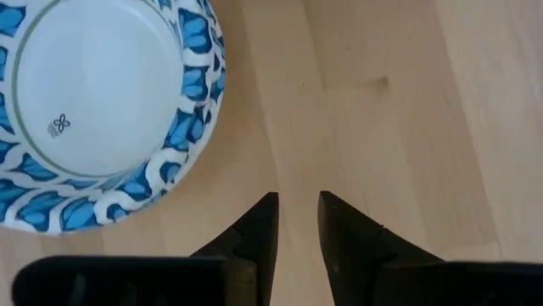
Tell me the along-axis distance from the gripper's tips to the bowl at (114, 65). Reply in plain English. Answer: The remaining forward travel before the fingers are even with the bowl at (114, 65) is 4.4in.
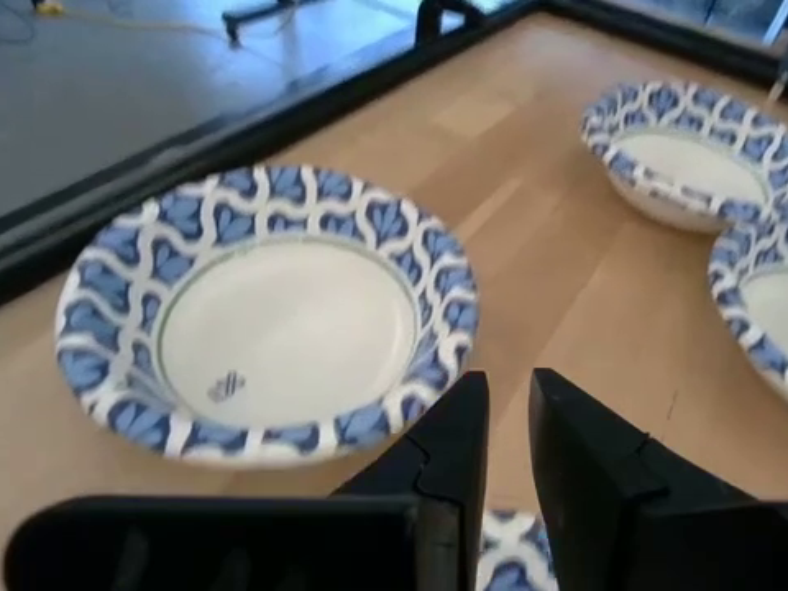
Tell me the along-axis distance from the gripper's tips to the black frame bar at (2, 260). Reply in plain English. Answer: The remaining forward travel before the fingers are even with the black frame bar at (2, 260) is 6.1in.
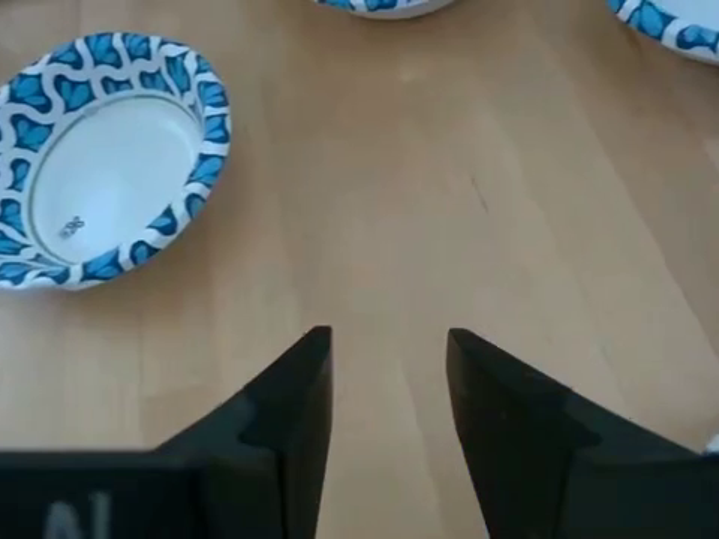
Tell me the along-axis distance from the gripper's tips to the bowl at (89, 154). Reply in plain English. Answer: The remaining forward travel before the fingers are even with the bowl at (89, 154) is 9.8in.
